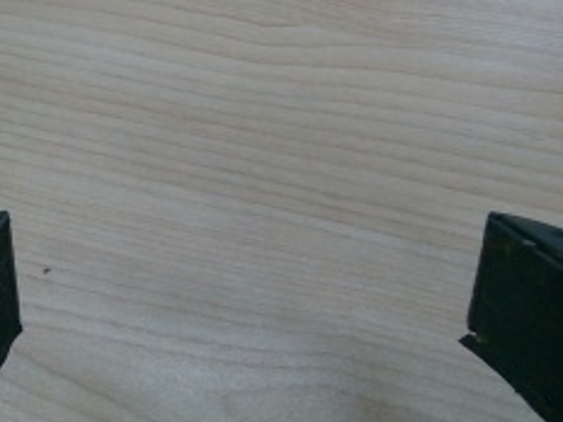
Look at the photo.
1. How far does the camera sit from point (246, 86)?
About 17.1 cm
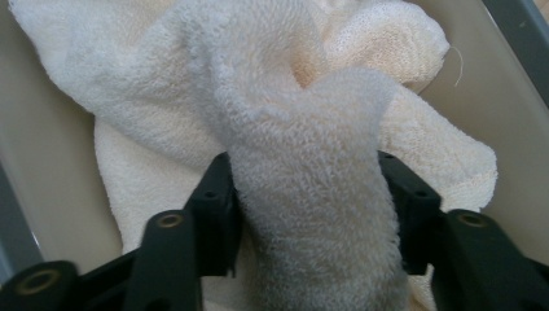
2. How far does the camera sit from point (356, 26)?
About 13.2 cm
